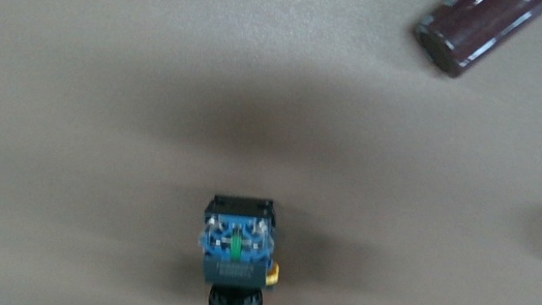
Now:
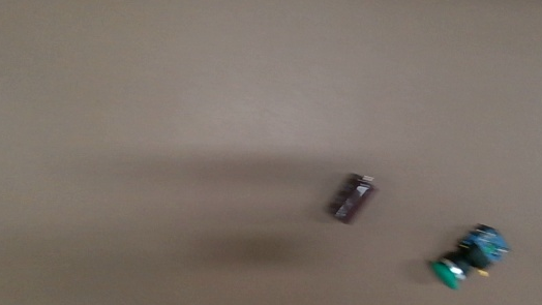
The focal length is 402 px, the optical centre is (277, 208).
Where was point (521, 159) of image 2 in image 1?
out of view
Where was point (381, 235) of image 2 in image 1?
[509, 131]
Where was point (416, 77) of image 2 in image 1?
out of view
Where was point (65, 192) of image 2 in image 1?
out of view
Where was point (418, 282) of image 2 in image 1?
[540, 256]
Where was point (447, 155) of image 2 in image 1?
out of view
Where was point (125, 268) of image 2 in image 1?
out of view
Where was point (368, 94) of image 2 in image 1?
out of view
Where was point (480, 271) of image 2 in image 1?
out of view
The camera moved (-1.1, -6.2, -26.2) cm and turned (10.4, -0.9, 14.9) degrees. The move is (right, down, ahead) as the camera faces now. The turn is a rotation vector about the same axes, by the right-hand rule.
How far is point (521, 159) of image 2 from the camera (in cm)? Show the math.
Match in image 1: out of view, so can't triangulate
Depth ~ 45.0 cm
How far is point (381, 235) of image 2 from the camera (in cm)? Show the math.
Match in image 1: (509, 131)
Lens distortion: small
With the camera's turn undone = (509, 131) rotated by (-10.4, 0.9, -14.9) degrees = (492, 147)
Disparity in x = 492 - 381 = 111 px
Pixels from centre = 492 - 277 = 215 px
Depth = (focal length * move right - pixels from centre * move ahead) / disparity = (402 * (-1.1) - 215 * (-26.2)) / 111 = (-442.2 - (-5633)) / 111 = 5190.8 / 111 = 46.8 cm
